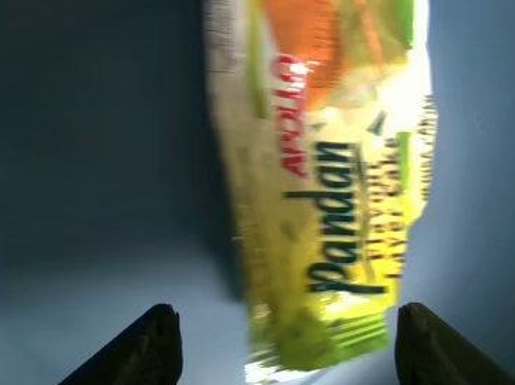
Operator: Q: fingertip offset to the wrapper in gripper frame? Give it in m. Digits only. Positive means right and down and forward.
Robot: 0.012, -0.031, 0.042
